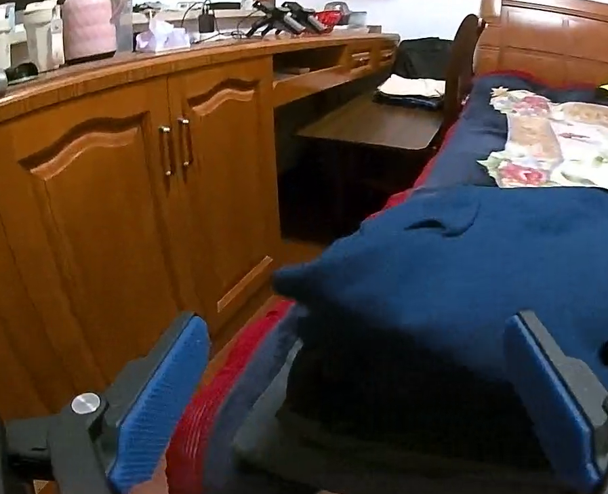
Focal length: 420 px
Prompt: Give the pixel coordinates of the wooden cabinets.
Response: column 95, row 174

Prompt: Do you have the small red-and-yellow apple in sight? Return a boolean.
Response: False

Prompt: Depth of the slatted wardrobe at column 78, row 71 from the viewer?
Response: No slatted wardrobe in this image.

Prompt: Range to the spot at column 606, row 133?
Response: ~1.045 m.

